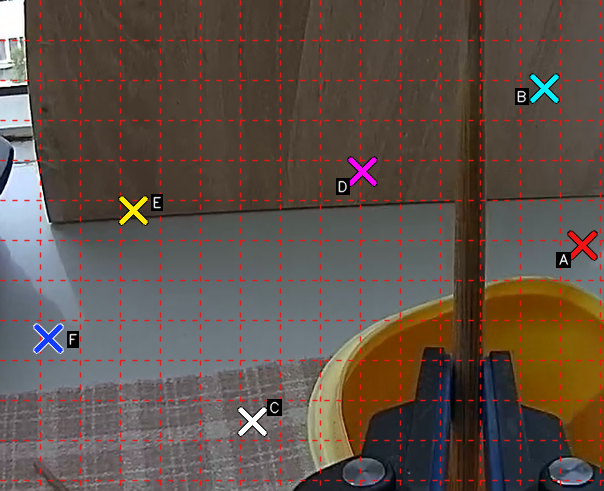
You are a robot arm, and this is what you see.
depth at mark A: 407 mm
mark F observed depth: 297 mm
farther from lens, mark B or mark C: Mark B
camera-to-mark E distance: 367 mm
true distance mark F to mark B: 385 mm
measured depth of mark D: 386 mm
